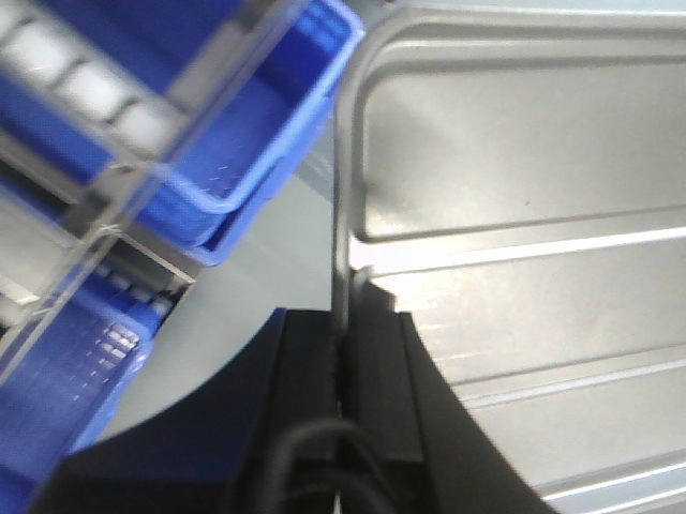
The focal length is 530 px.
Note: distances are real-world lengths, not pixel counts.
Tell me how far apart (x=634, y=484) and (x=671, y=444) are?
0.85 inches

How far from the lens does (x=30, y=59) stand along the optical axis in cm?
31.0

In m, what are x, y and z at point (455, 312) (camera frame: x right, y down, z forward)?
(0.037, 0.024, 0.160)

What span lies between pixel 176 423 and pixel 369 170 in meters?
0.08

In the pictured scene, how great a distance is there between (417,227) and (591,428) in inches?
4.53

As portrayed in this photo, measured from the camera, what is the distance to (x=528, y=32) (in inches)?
5.06

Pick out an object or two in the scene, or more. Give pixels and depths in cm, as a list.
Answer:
- tray (537, 213): 15.6 cm

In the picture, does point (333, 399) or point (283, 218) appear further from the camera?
point (283, 218)

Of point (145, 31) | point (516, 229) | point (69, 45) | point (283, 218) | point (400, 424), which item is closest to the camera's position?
point (400, 424)

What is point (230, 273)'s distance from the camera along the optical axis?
1.09m

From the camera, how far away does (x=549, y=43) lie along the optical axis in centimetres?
13.3

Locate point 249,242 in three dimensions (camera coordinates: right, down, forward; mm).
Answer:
(-168, 19, 1087)

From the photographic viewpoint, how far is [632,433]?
0.20 metres

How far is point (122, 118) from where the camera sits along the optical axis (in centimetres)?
31.8

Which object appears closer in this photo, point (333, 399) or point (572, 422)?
point (333, 399)

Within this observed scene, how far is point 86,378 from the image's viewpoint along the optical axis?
0.82 meters

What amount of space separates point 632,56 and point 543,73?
1.05 inches

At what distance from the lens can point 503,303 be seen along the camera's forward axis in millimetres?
163
